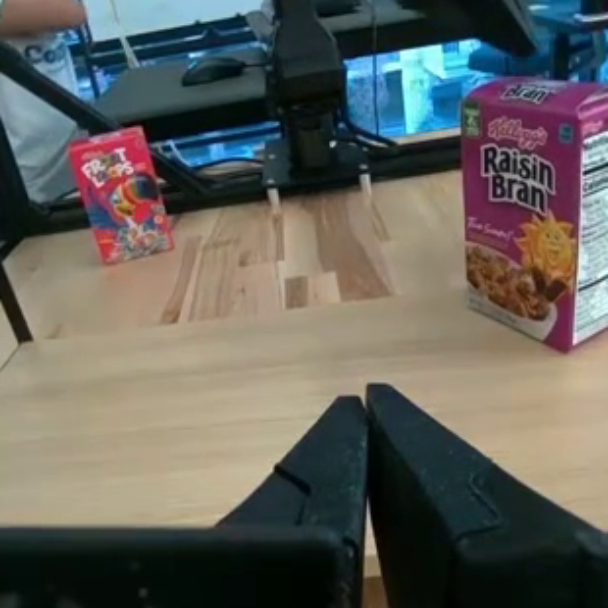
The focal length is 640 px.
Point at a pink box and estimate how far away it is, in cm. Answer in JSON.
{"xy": [548, 206], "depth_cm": 30.6}
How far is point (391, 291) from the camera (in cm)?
50.9
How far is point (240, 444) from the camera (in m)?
0.300
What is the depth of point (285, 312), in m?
0.406
